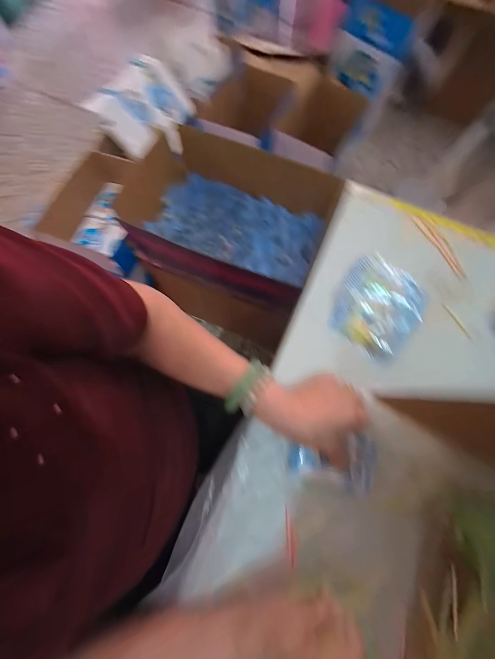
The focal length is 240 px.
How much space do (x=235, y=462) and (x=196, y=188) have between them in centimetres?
63.7

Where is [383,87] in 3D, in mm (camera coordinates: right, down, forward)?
(669, -1190, 1166)

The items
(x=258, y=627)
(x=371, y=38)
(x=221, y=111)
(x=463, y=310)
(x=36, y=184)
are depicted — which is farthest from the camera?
(x=36, y=184)

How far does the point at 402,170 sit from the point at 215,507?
6.518 feet

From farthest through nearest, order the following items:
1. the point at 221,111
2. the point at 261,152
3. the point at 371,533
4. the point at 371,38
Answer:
the point at 371,38 → the point at 221,111 → the point at 261,152 → the point at 371,533

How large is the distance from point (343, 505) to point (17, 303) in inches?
16.19

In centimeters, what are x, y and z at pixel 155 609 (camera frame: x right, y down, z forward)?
(-10.9, 33.3, 28.1)

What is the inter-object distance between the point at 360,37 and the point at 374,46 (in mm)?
89

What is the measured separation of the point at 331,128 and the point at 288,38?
1506 mm

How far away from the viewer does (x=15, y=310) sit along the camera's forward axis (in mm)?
148

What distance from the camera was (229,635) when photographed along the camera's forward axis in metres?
0.248

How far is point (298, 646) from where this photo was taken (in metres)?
0.229

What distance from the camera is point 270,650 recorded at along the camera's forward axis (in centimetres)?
23.2

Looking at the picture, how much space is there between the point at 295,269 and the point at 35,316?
0.507m

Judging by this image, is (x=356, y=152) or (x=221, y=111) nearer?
(x=221, y=111)

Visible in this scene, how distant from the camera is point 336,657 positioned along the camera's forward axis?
0.718 ft

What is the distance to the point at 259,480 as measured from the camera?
0.315 m

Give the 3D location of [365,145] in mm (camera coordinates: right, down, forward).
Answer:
(686, -1070, 1379)

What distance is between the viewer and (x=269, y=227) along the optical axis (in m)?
0.616

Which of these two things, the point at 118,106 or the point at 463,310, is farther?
the point at 118,106

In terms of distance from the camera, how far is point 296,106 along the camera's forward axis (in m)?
0.802

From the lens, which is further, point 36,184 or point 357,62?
point 36,184

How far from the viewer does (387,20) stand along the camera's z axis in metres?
1.025
